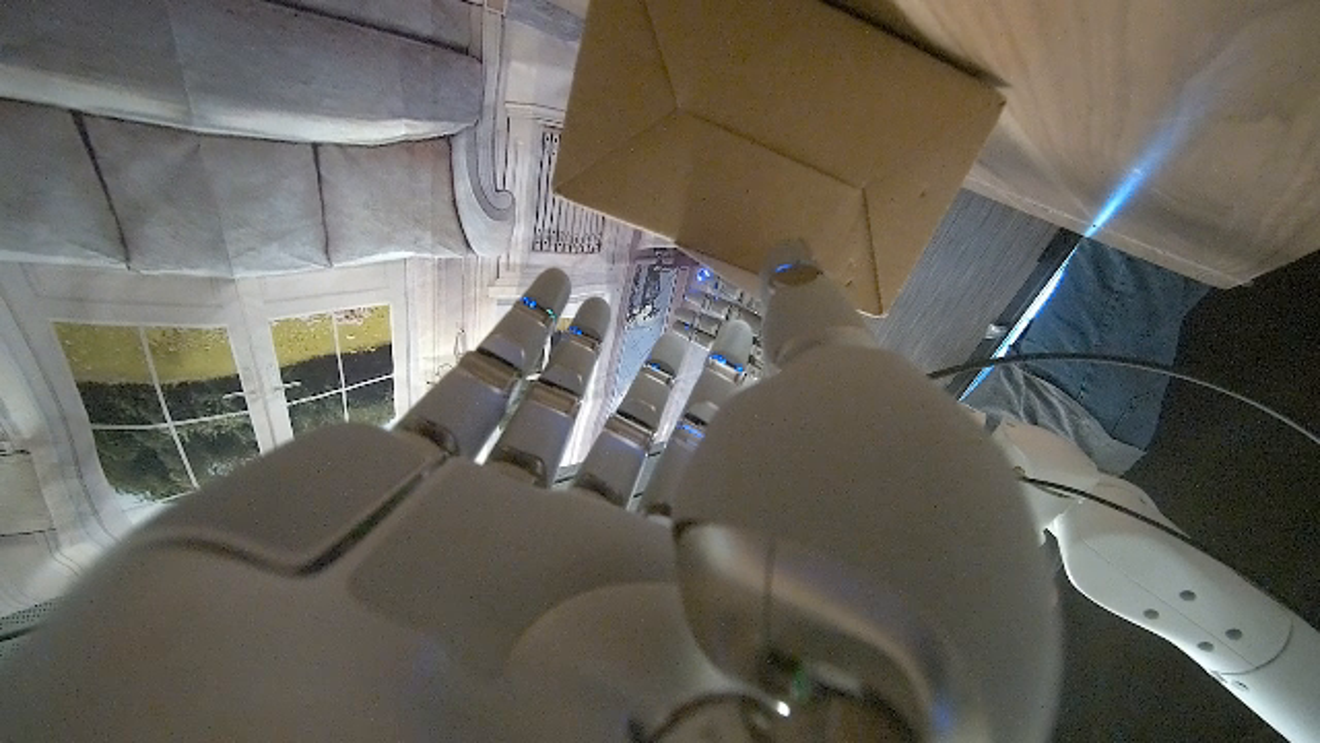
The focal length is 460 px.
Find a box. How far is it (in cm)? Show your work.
Position in the image: (764, 124)
Endpoints: (580, 51), (947, 208)
Size in pixels = sqrt((947 - 580)^2 + (208 - 51)^2) = 399 px
True size: about 14.5 cm
Distance from the camera = focal length * true size / size in pixels = 460 * 14.5 / 399 = 16.7 cm
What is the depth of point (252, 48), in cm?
47.0
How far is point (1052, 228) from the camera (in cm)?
157.2
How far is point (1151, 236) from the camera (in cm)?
35.7
